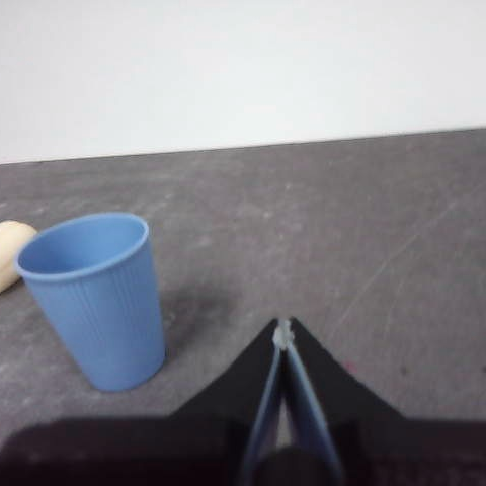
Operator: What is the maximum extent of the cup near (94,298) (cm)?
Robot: 11.8 centimetres
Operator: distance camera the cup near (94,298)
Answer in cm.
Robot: 25.9 centimetres
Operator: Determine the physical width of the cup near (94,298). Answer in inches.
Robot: 2.8 inches
